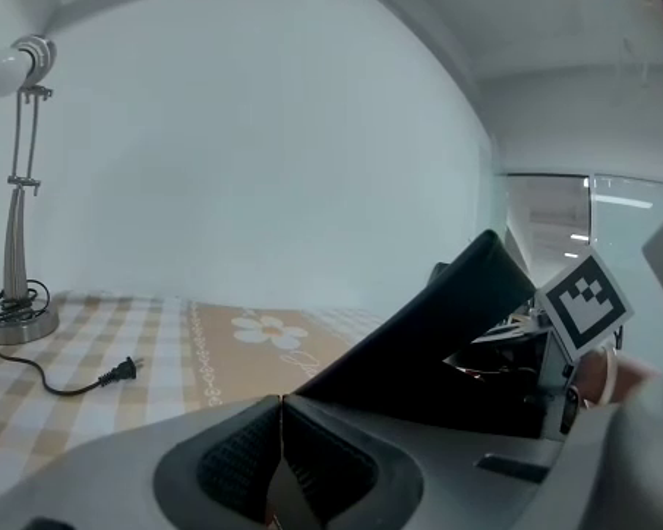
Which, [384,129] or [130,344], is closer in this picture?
[130,344]

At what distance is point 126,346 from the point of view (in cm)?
23.0

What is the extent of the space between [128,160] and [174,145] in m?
0.119

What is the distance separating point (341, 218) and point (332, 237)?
76 millimetres

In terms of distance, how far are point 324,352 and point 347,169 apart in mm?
627

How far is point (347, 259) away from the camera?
2.689 feet

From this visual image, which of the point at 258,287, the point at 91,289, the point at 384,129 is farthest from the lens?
the point at 384,129

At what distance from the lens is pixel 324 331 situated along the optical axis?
52.7 cm

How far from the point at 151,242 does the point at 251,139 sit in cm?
38.1

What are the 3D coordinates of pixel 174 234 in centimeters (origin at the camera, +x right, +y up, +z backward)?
(-37.4, 8.3, -44.8)

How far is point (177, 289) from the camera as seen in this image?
46.3 cm

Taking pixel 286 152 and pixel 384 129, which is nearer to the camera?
pixel 286 152

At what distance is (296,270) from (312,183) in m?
0.278

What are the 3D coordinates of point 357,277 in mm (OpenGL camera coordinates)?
(102, -47, -867)

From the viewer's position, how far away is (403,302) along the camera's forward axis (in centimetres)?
110.9

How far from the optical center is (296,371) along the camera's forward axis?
0.315m

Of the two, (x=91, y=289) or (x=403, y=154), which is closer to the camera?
(x=91, y=289)

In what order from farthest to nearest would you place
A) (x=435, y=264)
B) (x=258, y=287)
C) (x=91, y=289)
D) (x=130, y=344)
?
(x=435, y=264)
(x=258, y=287)
(x=91, y=289)
(x=130, y=344)

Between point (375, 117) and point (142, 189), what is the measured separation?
872 mm

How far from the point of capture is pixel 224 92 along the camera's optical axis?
0.478 m

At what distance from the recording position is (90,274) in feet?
1.048

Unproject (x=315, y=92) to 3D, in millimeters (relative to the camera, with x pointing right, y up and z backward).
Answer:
(-27, 577, -656)

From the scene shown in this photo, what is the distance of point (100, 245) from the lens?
0.334 metres
